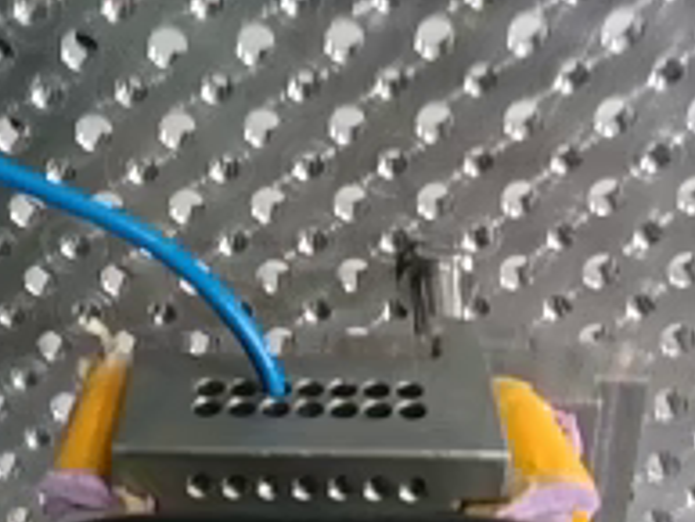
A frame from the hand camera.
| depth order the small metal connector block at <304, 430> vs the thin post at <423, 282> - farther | thin post |
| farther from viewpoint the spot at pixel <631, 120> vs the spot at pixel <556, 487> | spot at pixel <631, 120> |
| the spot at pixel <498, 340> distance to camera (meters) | 0.28 |
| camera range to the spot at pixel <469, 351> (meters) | 0.14 |
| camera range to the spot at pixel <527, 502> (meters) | 0.13 |
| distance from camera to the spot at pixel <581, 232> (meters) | 0.26 |
